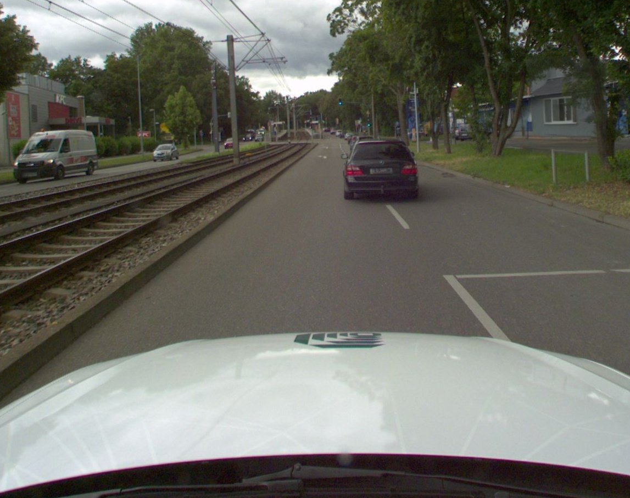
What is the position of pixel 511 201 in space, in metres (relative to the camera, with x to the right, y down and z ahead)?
(4.34, -1.04, 11.65)

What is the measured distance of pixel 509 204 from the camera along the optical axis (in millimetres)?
11137

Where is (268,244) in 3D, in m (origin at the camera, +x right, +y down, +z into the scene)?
(-0.66, -0.10, 7.84)

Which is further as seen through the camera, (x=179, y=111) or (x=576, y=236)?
(x=179, y=111)

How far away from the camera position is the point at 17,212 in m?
13.3

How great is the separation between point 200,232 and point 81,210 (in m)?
4.72

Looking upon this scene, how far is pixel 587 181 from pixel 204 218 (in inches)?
326

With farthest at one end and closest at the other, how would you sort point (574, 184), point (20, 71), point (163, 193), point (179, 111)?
1. point (179, 111)
2. point (20, 71)
3. point (163, 193)
4. point (574, 184)

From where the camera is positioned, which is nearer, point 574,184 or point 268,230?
point 268,230

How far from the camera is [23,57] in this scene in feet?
77.5

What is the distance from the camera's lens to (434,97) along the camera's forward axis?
89.3 ft

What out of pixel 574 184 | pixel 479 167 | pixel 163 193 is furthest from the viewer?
pixel 479 167

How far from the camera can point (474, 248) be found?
7.24 meters

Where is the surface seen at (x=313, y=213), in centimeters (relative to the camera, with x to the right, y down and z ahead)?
(-2, -71, 1073)

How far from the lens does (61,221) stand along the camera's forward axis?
1036 cm

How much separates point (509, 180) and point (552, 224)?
5.45 meters

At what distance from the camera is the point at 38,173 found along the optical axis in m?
25.8

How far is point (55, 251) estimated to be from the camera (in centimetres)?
795

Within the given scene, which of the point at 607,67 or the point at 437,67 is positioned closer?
the point at 607,67

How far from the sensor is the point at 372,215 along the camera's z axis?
10318 millimetres

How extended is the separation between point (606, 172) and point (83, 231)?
11.2 meters

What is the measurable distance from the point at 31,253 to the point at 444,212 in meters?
7.00

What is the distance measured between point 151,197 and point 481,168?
10.2 meters
